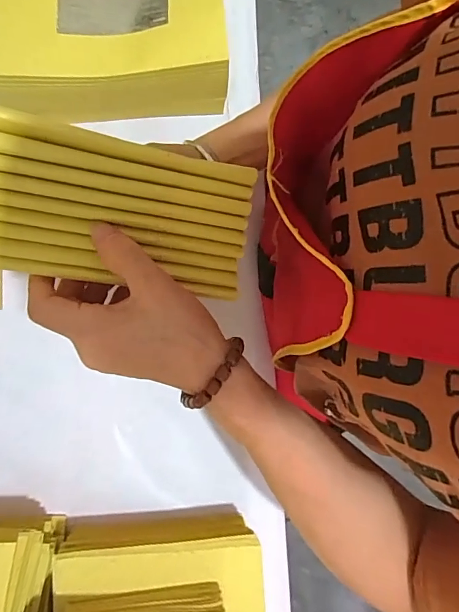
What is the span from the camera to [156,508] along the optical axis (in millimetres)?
435

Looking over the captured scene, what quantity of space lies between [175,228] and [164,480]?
27.8cm

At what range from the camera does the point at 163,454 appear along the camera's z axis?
44.2 centimetres

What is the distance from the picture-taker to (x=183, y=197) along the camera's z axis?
0.838ft

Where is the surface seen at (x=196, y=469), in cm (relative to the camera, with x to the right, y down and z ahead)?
(-3.4, 15.4, 44.6)

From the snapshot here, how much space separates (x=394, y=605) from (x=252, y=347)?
0.193m

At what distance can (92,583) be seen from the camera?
37.3 cm

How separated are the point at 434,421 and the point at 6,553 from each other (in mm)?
322

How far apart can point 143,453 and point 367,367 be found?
0.300 meters

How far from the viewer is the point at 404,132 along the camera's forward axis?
17.5 centimetres

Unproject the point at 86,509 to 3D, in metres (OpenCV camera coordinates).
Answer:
(-0.137, 0.188, 0.433)

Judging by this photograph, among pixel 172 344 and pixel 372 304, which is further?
pixel 172 344

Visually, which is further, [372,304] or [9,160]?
[9,160]

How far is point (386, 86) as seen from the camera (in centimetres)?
18.9

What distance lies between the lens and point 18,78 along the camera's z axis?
350mm

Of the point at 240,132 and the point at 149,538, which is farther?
the point at 149,538

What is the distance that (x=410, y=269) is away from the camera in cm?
18.2

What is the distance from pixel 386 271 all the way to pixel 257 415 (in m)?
0.114

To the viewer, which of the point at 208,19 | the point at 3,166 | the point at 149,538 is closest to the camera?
the point at 3,166

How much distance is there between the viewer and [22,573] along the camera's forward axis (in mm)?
354

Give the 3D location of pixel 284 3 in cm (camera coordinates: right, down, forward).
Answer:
(19.6, -107.8, 140.1)

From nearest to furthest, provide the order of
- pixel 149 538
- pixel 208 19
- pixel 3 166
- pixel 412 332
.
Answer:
1. pixel 412 332
2. pixel 3 166
3. pixel 208 19
4. pixel 149 538

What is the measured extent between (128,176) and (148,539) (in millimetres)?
326
